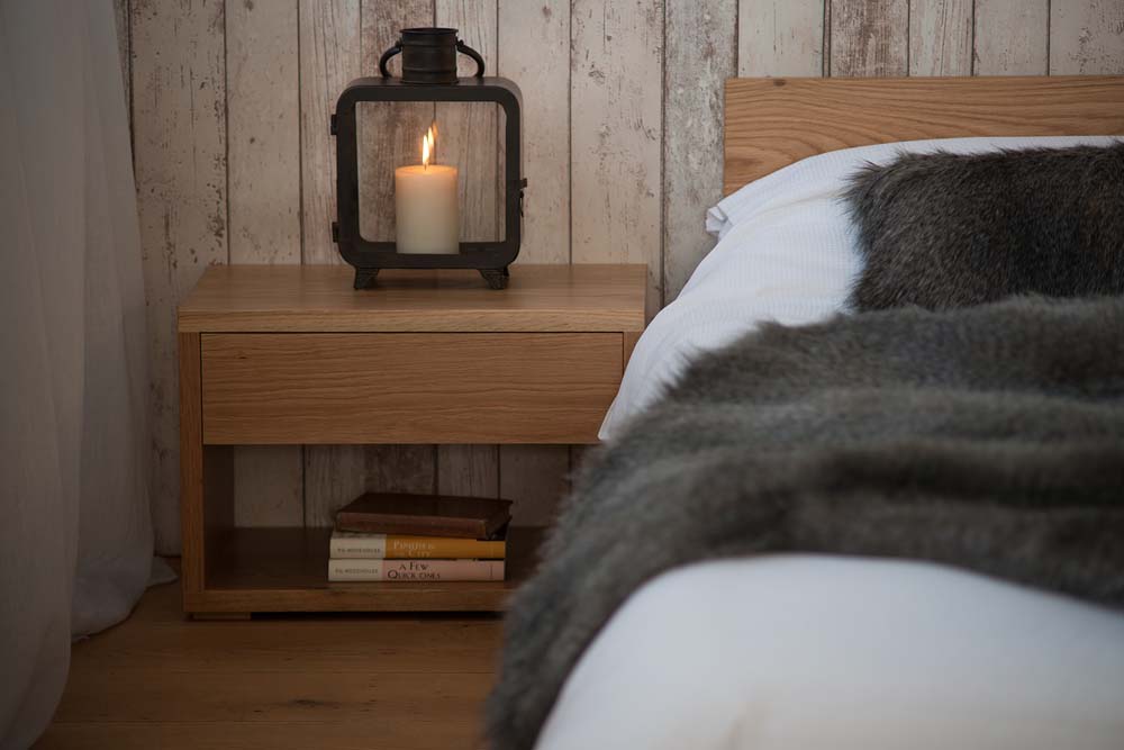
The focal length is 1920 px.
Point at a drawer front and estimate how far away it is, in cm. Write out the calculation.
Pixel: (407, 387)
Edge pixels: (205, 390), (619, 380)
Size in pixels = √((619 − 205)² + (390 − 380)²) = 414 px
Real size ≈ 47.7 cm
Depth = focal length × real size / size in pixels = 1920 × 47.7 / 414 = 221.2 cm
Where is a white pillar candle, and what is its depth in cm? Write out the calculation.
Pixel: (426, 209)
Edge pixels: (423, 165), (431, 252)
Size in pixels = √((431 − 423)² + (252 − 165)²) = 87 px
Real size ≈ 10.5 cm
Depth = focal length × real size / size in pixels = 1920 × 10.5 / 87 = 231.7 cm
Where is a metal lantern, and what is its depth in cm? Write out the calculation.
Pixel: (426, 89)
Edge pixels: (424, 267), (428, 28)
Size in pixels = √((428 − 424)² + (267 − 28)²) = 239 px
Real size ≈ 28.4 cm
Depth = focal length × real size / size in pixels = 1920 × 28.4 / 239 = 228.2 cm
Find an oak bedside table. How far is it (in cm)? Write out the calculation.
Pixel: (378, 397)
Edge pixels: (182, 485), (644, 286)
Size in pixels = √((644 − 182)² + (485 − 286)²) = 503 px
Real size ≈ 58.0 cm
Depth = focal length × real size / size in pixels = 1920 × 58.0 / 503 = 221.4 cm
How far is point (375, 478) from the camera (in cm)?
251.1
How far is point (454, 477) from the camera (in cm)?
251.7
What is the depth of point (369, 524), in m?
2.32
